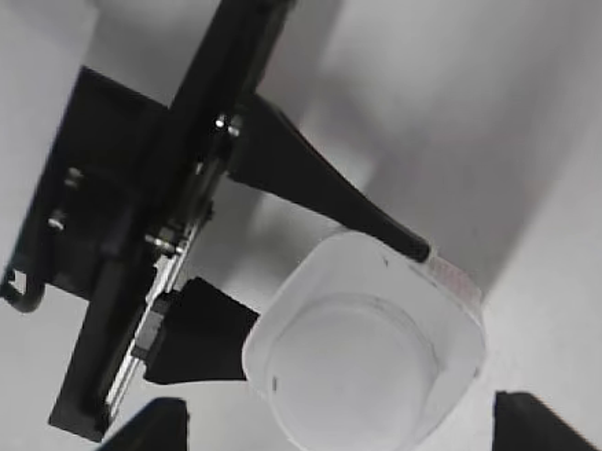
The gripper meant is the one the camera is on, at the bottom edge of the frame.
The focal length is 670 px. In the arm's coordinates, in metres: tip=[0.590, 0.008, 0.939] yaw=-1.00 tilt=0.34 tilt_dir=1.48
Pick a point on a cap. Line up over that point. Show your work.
Cap: at (347, 382)
Where the gripper would land: (376, 386)
Gap right in the image: about -0.007 m
Gap up in the image: about 0.000 m
Image right, in the arm's axes = (cos(yaw), sin(yaw)) = (cos(-1.00), sin(-1.00)) = (0.540, -0.841)
Image up, in the arm's axes = (-sin(yaw), cos(yaw)) = (0.841, 0.540)
Move = gap right * image right + gap up * image up = -0.007 * (0.540, -0.841) + 0.000 * (0.841, 0.540) = (-0.004, 0.006) m
New position = tip + move = (0.590, 0.008) + (-0.004, 0.006) = (0.586, 0.014) m
Length of the move = sqrt((-0.004)^2 + 0.006^2) = 0.007 m
Lined up to begin with (within 0.02 m)? 0.007 < 0.02, so yes
